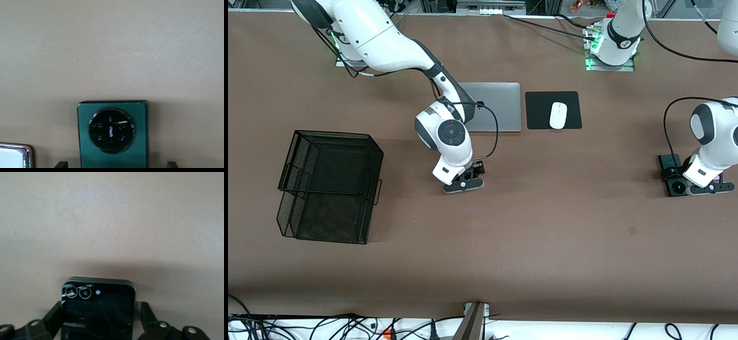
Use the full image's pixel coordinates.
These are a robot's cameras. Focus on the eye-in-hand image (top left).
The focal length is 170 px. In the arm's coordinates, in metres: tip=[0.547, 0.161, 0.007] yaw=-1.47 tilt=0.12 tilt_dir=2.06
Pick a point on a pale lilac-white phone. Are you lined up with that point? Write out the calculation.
Pale lilac-white phone: pixel (8, 167)
Where the gripper would land: (118, 162)
Gap right in the image ≈ -0.117 m
Gap up in the image ≈ -0.006 m
Image right, in the arm's axes = (cos(yaw), sin(yaw)) = (cos(-1.47), sin(-1.47)) = (0.101, -0.995)
Image up, in the arm's axes = (-sin(yaw), cos(yaw)) = (0.995, 0.101)
Move = gap right × image right + gap up × image up = -0.117 × (0.101, -0.995) + (-0.006) × (0.995, 0.101) = (-0.018, 0.116) m
Target = tip + move = (0.547, 0.161) + (-0.018, 0.116) = (0.529, 0.277) m
Distance to move = √((-0.018)² + 0.116²) = 0.117 m
Lined up (within 0.02 m)? 0.117 ≥ 0.02, so no
